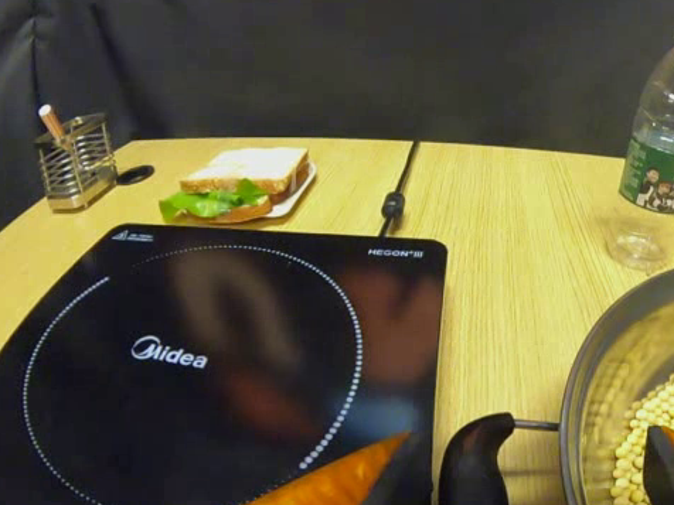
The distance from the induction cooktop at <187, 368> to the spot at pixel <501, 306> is 19.6 cm.
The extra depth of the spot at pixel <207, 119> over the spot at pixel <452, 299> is 45.0 cm.
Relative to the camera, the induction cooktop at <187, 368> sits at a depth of 19.6 cm.
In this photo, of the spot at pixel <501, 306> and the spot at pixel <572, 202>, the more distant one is the spot at pixel <572, 202>.
